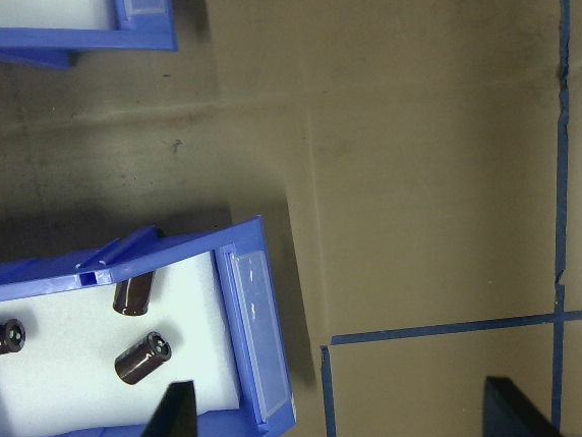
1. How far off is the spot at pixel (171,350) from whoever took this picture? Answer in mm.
444mm.
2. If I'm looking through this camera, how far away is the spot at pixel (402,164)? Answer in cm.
43.4cm.
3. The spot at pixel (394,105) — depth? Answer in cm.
42.2cm.
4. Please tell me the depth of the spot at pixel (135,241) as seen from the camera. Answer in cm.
39.8cm.
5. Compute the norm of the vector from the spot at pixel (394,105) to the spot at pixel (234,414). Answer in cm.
32.3cm.
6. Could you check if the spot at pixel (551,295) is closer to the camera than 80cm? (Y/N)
Y.
